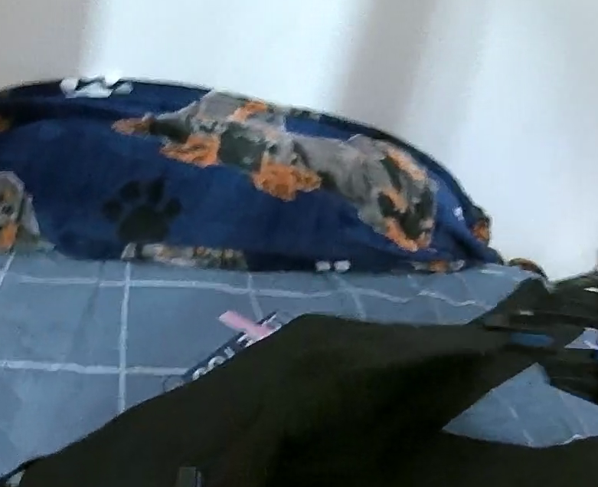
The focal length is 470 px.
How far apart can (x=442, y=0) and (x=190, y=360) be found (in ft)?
2.26

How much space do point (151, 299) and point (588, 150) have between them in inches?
40.20

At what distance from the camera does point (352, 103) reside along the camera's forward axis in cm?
72.0

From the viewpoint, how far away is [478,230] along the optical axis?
2.852 ft

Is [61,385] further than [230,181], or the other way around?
[230,181]

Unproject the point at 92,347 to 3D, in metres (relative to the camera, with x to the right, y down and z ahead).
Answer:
(-0.163, 0.078, 0.340)

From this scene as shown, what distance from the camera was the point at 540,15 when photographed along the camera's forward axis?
0.75 m

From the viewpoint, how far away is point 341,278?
0.57m

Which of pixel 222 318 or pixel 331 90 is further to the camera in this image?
pixel 331 90

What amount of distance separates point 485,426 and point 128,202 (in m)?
0.41

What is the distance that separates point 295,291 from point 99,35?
418mm

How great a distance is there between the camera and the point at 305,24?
0.64 meters

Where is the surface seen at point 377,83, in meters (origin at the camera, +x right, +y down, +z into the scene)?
(0.130, -0.257, 0.720)

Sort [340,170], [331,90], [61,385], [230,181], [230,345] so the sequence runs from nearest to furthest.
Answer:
[61,385]
[230,345]
[230,181]
[340,170]
[331,90]

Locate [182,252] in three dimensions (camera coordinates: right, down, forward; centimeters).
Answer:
(-12.1, 0.8, 48.5)

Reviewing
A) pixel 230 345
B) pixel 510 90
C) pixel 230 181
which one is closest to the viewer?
pixel 230 345

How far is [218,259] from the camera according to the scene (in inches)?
19.75

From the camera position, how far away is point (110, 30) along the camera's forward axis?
1.791ft

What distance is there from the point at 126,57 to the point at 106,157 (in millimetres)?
197

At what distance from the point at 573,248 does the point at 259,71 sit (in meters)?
0.90

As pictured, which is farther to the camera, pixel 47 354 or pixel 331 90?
pixel 331 90

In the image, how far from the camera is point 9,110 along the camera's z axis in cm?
48.7

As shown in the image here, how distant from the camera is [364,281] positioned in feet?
1.90
